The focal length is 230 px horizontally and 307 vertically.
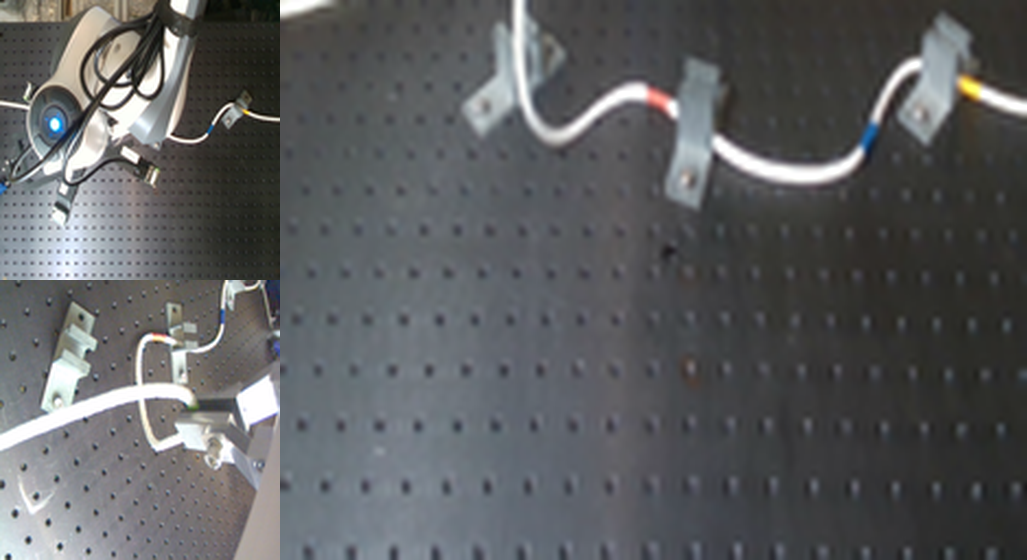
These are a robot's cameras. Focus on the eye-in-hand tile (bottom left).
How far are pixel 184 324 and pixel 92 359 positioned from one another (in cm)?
13.8

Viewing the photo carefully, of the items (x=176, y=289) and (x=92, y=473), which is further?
(x=176, y=289)

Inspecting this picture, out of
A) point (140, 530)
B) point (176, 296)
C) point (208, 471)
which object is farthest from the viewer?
point (208, 471)

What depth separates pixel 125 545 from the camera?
0.266 metres

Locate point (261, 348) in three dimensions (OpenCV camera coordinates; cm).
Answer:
(31.5, -13.5, 52.2)

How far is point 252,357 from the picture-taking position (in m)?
0.484

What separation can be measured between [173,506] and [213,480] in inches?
3.95

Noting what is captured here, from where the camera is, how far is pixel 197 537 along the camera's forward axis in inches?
13.92

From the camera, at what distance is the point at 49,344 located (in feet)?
0.693

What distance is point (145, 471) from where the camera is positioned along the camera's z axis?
286mm

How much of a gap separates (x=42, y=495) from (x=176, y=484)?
0.186 metres

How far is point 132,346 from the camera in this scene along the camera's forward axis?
0.898ft

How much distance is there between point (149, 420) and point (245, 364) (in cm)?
29.3

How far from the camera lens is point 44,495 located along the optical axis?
208mm

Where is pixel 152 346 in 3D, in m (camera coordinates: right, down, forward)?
(0.018, -0.071, 0.294)

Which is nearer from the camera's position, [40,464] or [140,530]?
[40,464]

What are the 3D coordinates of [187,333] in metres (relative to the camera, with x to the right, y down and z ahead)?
(0.072, -0.094, 0.322)

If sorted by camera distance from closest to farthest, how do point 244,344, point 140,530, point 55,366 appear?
point 55,366 < point 140,530 < point 244,344

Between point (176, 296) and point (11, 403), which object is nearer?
point (11, 403)

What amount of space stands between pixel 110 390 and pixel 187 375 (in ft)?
0.435

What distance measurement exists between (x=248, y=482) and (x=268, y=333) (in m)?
0.321

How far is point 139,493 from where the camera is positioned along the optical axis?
27.9 cm

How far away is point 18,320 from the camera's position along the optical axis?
19.1cm
